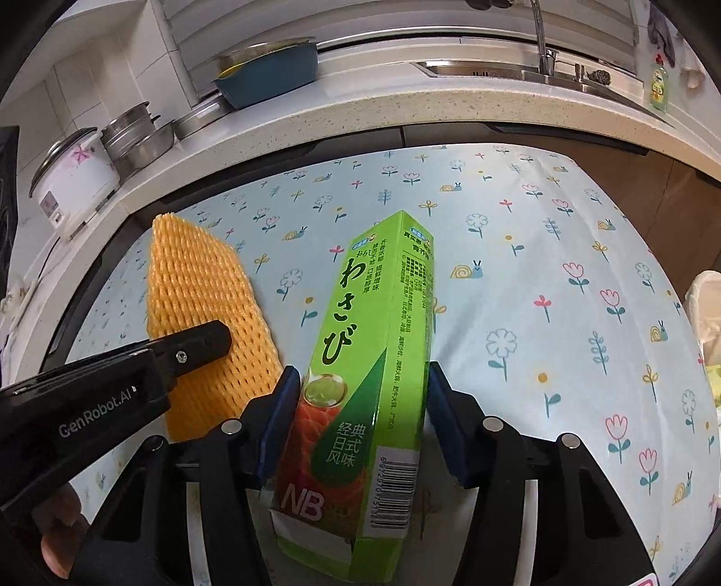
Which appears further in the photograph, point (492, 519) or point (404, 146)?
point (404, 146)

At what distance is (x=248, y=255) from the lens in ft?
0.714

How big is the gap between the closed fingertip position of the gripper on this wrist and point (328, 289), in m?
0.065

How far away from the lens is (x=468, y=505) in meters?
0.083

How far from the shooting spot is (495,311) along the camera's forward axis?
0.442 feet

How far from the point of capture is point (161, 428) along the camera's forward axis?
13.3cm

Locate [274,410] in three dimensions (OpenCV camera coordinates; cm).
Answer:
(-2.9, 3.6, 8.5)

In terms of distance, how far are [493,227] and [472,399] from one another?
0.132m

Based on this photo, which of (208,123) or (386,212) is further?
(208,123)

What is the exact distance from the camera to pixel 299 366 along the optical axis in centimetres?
14.2

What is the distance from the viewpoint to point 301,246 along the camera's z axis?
20.6 cm

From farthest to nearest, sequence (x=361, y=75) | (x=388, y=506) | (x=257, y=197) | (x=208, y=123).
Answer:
1. (x=208, y=123)
2. (x=361, y=75)
3. (x=257, y=197)
4. (x=388, y=506)

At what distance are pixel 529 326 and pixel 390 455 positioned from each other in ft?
0.310

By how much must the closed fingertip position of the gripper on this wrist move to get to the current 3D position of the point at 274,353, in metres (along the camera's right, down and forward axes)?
(-0.048, -0.010, 0.012)

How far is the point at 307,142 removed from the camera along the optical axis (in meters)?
0.299

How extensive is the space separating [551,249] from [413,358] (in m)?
0.128

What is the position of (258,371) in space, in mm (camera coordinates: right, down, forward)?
(-52, 34, 132)

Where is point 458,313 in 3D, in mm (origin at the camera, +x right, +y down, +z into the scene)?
(50, 5, 139)

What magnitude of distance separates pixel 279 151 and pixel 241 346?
0.281 metres

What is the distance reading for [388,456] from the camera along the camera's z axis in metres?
0.083

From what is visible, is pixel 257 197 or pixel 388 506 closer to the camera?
pixel 388 506

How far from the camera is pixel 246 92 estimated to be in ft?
1.539

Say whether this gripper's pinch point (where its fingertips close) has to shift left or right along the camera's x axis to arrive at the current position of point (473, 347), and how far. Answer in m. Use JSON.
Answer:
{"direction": "right", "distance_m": 0.052}

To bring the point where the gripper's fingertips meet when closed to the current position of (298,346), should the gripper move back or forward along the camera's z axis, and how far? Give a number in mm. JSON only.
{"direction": "forward", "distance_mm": 21}

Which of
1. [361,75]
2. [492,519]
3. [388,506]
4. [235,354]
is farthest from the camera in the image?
[361,75]

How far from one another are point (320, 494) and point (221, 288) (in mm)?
114

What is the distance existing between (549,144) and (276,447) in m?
0.402
